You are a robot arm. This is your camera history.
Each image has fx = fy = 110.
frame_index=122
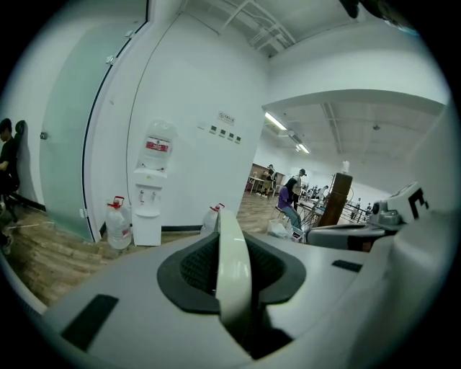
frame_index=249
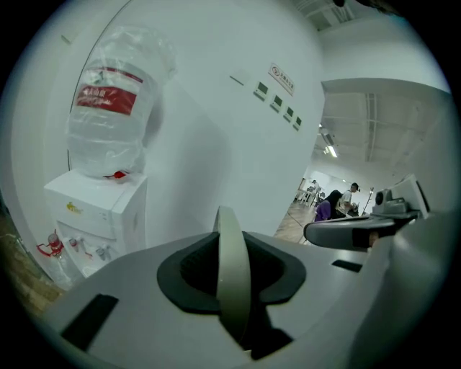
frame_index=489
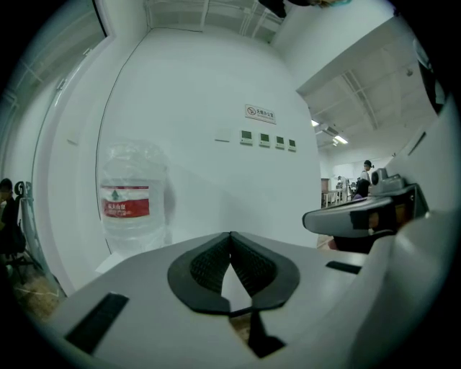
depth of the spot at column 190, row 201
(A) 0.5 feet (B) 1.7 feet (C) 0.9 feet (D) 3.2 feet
B
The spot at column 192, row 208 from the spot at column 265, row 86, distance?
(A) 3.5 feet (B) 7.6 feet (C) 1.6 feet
A
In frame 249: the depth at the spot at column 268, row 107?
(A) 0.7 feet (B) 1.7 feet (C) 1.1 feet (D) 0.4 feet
B
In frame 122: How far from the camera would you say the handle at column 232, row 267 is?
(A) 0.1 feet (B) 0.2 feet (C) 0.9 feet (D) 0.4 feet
B
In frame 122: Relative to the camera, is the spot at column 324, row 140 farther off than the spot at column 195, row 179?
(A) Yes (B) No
A
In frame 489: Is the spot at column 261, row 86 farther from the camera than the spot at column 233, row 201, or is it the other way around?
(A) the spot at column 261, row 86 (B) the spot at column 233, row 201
A
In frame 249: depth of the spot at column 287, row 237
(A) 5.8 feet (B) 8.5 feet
A
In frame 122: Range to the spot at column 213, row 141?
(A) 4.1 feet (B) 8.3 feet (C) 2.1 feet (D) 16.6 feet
A
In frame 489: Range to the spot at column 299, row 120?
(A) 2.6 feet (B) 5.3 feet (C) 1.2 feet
A
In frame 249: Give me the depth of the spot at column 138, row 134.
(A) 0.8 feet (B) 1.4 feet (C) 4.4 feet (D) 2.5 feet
A
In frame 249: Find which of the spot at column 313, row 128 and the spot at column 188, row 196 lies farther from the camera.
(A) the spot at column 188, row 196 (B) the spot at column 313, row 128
B
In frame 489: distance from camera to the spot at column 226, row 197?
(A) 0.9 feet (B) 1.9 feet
B
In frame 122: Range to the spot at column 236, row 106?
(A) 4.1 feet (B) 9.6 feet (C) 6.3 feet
A
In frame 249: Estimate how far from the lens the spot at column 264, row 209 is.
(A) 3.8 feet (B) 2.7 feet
B
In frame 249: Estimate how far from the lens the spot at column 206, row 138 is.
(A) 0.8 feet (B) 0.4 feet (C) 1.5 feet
C
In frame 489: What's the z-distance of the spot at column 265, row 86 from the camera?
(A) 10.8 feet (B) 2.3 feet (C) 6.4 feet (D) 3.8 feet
B
